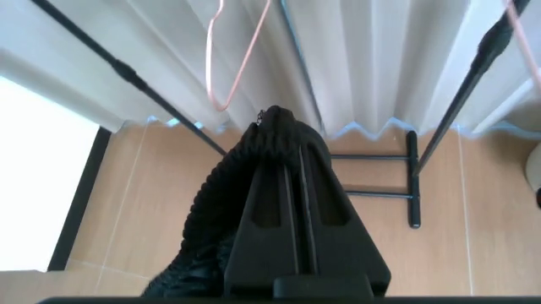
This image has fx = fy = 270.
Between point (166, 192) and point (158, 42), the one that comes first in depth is point (158, 42).
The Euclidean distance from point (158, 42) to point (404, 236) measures 116.7 centimeters.
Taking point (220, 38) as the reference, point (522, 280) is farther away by 14.8 centimeters.
